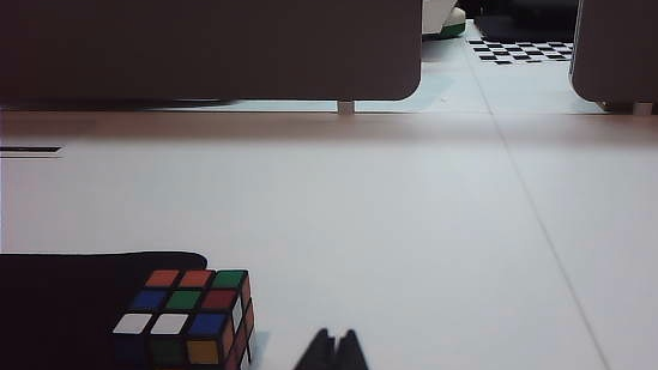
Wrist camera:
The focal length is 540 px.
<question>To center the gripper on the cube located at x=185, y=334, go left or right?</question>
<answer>left</answer>
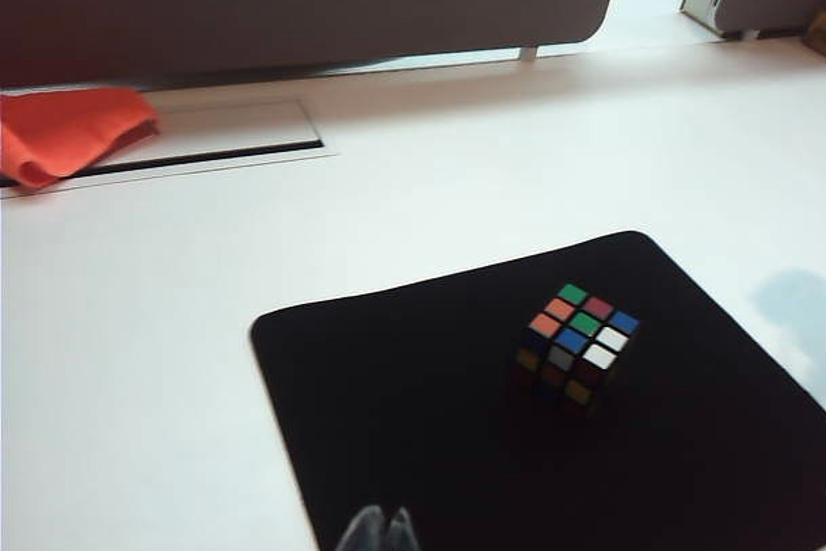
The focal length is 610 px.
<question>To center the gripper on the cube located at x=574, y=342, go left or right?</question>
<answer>right</answer>
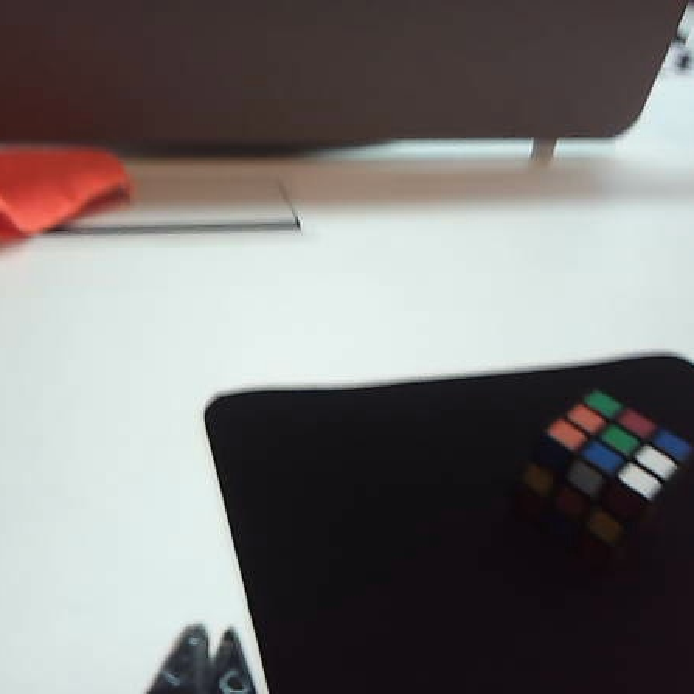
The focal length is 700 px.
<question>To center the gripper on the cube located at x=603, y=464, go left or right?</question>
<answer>right</answer>
